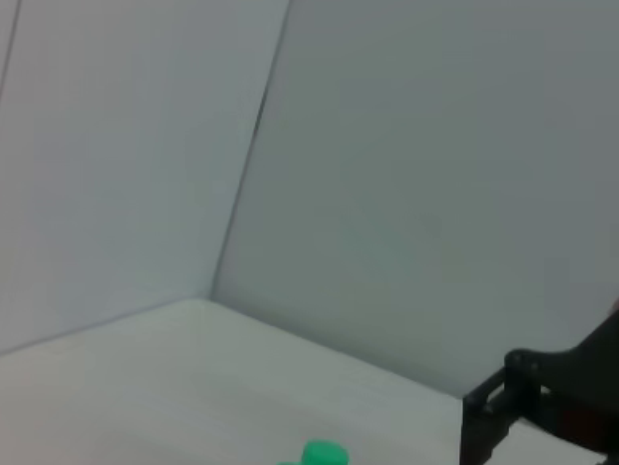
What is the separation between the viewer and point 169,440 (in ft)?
2.148

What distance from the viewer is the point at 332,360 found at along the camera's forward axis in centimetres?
91.9

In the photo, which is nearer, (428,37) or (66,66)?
(66,66)

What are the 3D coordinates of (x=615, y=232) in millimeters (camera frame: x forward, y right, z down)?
(878, 276, 0)

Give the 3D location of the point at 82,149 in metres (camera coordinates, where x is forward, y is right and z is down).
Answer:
(0.720, -0.166, -0.061)

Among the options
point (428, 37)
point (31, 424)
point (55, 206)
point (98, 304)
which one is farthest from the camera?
point (428, 37)

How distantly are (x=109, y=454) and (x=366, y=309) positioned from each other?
0.402m

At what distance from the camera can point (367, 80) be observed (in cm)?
94.5

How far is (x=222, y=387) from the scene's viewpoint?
0.771 metres

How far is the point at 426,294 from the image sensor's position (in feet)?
3.086

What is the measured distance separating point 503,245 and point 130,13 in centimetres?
40.4

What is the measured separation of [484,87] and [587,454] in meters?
0.349

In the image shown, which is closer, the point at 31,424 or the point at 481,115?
the point at 31,424

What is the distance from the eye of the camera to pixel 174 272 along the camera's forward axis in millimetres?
918

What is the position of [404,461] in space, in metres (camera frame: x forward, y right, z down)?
(0.736, 0.072, 0.174)

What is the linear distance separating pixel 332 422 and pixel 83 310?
0.220m

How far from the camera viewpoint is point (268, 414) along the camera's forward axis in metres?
0.745

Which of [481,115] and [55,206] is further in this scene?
[481,115]

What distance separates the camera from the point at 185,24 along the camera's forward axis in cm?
80.2

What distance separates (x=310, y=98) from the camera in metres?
0.965

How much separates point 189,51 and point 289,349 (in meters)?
0.289

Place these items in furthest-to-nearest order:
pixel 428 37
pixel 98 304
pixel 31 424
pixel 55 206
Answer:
pixel 428 37
pixel 98 304
pixel 55 206
pixel 31 424

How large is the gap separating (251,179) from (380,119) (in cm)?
14.8
